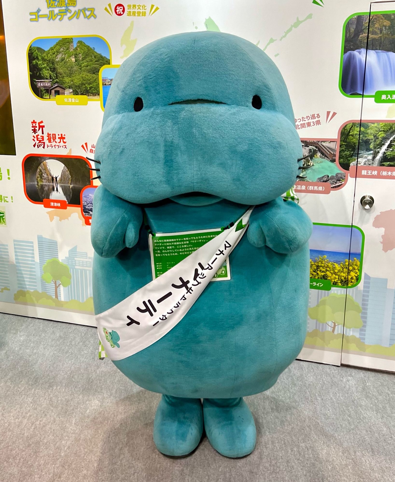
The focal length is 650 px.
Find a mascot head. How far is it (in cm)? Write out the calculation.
Pixel: (198, 124)
Edge pixels: (102, 125), (293, 123)
Size in the image = sqrt((293 - 102)**2 + (125 - 123)**2) = 191 px
Real size ~ 74.0 cm
Distance = focal length * real size / size in the image = 650 * 74.0 / 191 = 251.8 cm
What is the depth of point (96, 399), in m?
3.643
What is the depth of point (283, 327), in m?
2.800
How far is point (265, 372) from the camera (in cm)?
283.0
